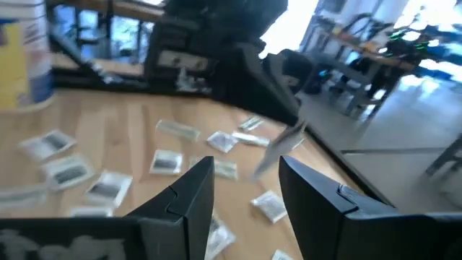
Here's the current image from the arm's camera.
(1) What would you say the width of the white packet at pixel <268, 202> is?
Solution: Around 49 millimeters
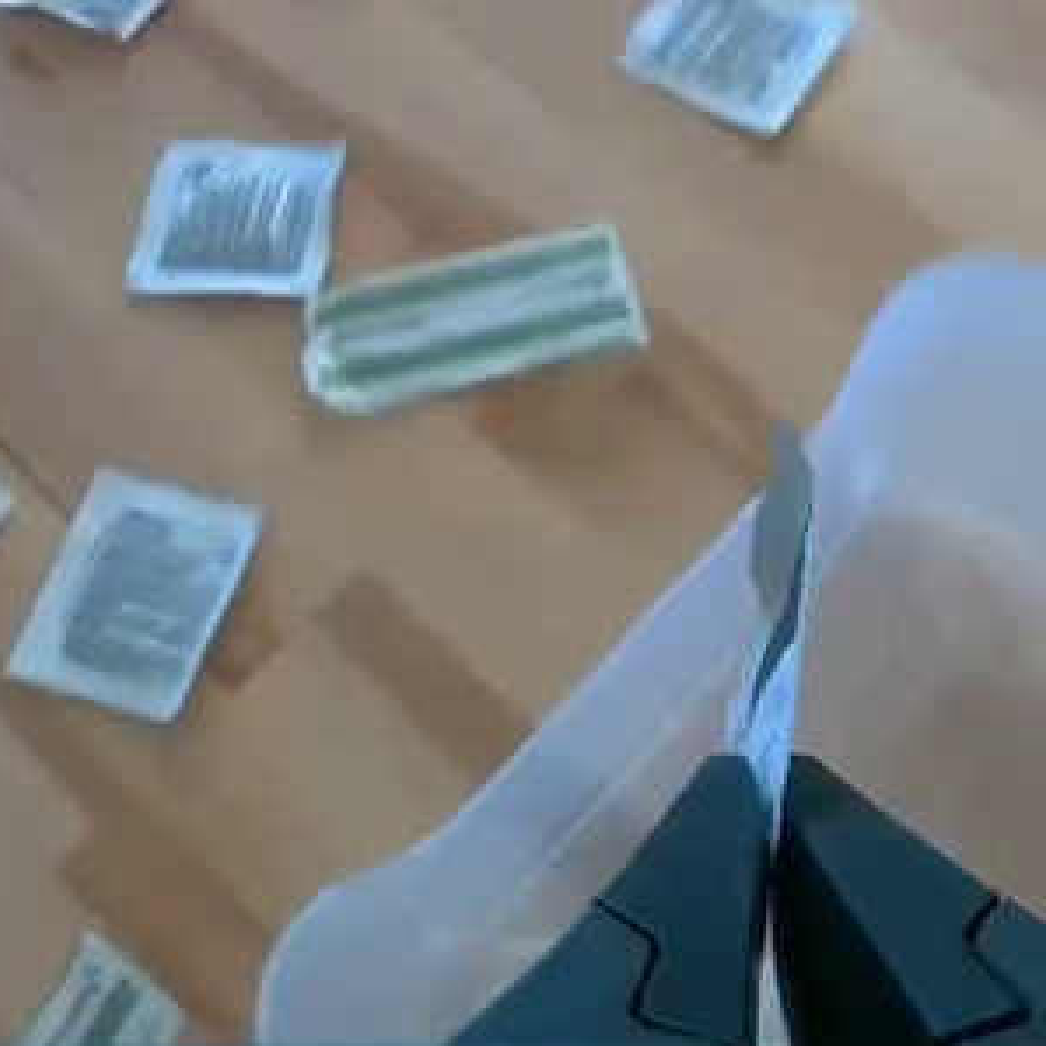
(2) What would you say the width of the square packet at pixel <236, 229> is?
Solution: Around 55 millimeters
